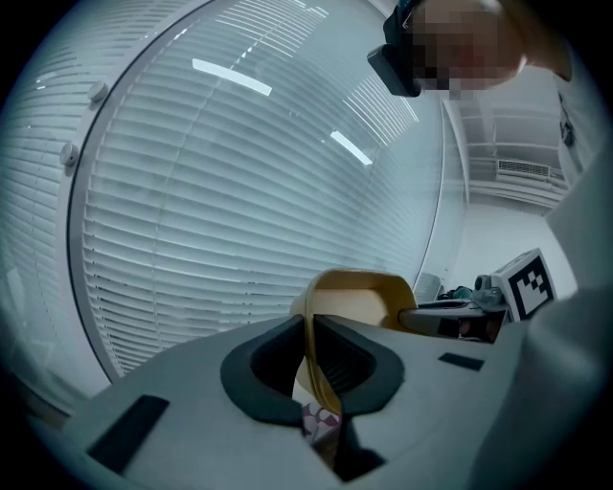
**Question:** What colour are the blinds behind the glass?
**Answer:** The blinds look white or pale grey.

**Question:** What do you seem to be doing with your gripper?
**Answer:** Gripping a yellowish container

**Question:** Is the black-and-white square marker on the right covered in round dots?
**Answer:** No, its pattern is blocky and square-edged.

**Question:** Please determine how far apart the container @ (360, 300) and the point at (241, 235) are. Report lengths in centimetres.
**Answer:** 18.9

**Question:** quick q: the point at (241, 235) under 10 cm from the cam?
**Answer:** nope

